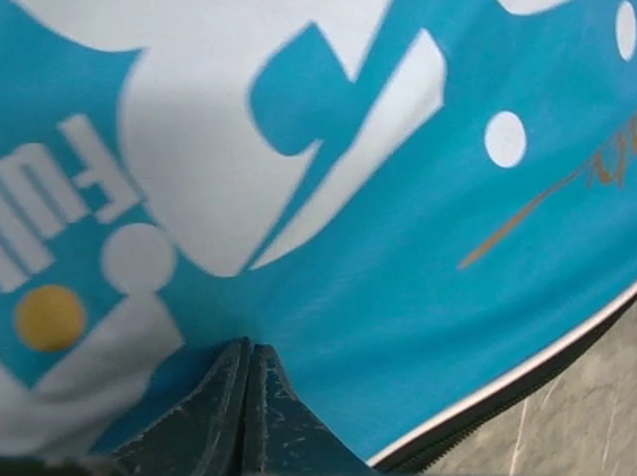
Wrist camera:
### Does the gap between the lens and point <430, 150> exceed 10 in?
no

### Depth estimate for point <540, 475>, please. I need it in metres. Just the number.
0.25

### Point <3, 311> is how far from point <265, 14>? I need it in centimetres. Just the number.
8

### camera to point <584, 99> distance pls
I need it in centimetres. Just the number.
20

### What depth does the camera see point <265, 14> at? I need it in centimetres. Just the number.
13

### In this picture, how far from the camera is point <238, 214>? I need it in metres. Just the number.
0.13

